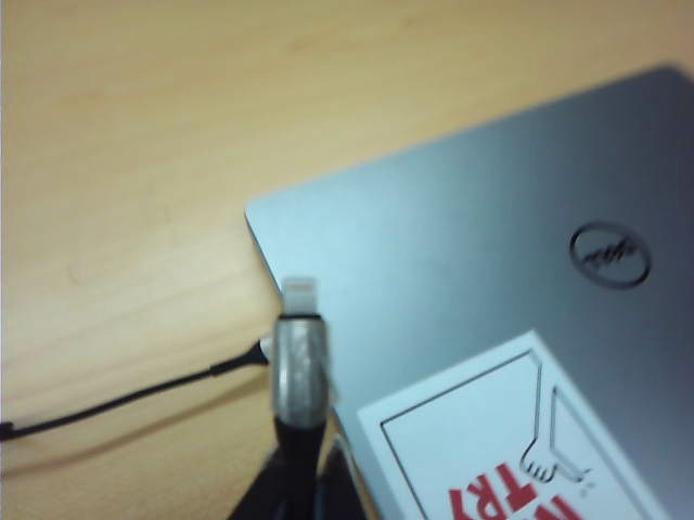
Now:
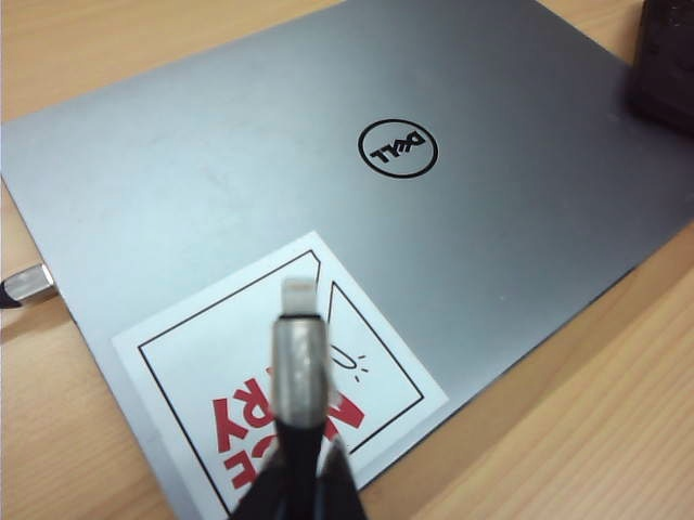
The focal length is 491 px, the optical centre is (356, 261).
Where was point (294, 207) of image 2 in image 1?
[511, 304]
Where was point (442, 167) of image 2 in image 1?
[656, 280]
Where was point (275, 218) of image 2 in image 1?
[494, 313]
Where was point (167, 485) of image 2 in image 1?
out of view
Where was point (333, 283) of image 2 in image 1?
[555, 387]
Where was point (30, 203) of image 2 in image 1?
[283, 273]
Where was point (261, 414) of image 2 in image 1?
[494, 513]
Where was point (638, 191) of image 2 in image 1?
out of view
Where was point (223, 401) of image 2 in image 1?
[458, 492]
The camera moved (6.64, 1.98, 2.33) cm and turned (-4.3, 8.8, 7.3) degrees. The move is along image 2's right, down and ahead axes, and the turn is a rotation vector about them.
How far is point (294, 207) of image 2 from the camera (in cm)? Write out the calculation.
Same point in image 1: (511, 304)
Lens distortion: small
With the camera's turn undone = (511, 304) rotated by (4.3, -8.8, -7.3) degrees = (433, 252)
Shift in x = 433 − 294 = 139 px
Pixels from centre = 433 − 356 = 77 px
Depth = (focal length × move right − pixels from centre × move ahead) / shift = (491 × 6.64 − 77 × 2.33) / 139 = (3260.24 − 179.41) / 139 = 3080.83 / 139 = 22.2 cm
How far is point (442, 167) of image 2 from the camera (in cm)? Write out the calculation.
Same point in image 1: (656, 280)
Lens distortion: small
With the camera's turn undone = (656, 280) rotated by (4.3, -8.8, -7.3) degrees = (559, 212)
Shift in x = 559 − 442 = 117 px
Pixels from centre = 559 − 356 = 203 px
Depth = (focal length × move right − pixels from centre × move ahead) / shift = (491 × 6.64 − 203 × 2.33) / 117 = (3260.24 − 472.99) / 117 = 2787.25 / 117 = 23.8 cm
